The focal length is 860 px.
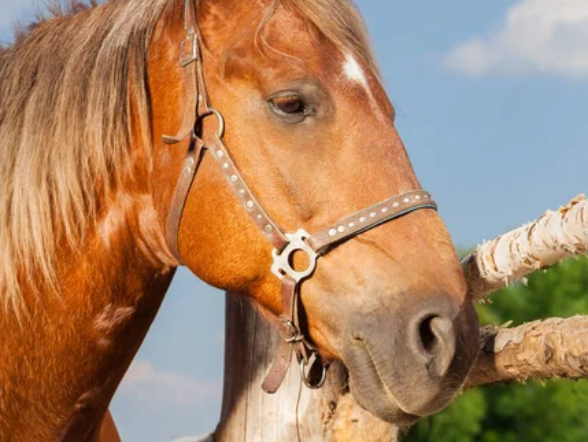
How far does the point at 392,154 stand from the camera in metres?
2.55

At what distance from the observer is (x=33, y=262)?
275 cm

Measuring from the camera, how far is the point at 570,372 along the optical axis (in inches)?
115

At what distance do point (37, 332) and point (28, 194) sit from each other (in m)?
0.45

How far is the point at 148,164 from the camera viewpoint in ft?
9.07

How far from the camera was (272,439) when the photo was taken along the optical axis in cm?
356

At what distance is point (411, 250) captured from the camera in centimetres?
245

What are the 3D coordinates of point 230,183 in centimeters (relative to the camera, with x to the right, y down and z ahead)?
(-19, -11, 261)

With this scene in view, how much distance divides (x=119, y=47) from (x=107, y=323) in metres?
0.91

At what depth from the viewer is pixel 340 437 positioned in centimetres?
339

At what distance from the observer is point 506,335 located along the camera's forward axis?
3201 mm

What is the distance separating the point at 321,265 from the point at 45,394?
40.8 inches

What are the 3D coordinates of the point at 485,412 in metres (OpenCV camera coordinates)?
(3.87, 3.86, 17.68)

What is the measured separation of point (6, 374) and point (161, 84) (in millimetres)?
1073

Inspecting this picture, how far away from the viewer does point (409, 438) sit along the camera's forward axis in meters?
16.8

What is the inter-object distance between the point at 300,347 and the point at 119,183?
795 millimetres

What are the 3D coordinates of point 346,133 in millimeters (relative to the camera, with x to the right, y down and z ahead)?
(153, -256, 2534)

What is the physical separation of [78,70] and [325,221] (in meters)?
1.01
